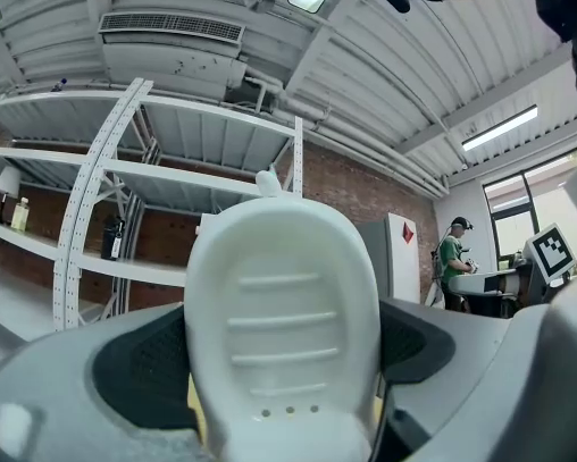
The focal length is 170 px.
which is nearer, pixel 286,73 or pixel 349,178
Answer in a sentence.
That would be pixel 286,73.
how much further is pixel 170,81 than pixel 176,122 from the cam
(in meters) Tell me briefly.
Roughly 0.200 meters.
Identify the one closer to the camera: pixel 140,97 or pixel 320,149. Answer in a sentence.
Pixel 140,97 is nearer the lens.
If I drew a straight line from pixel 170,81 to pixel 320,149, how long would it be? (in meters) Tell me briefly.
approx 1.682 meters
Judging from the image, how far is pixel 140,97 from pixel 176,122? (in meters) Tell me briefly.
roughly 0.248 meters
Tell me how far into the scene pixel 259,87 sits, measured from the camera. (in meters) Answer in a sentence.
I'd estimate 1.161 meters.
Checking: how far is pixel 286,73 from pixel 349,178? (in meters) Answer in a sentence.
My estimate is 1.354 meters.
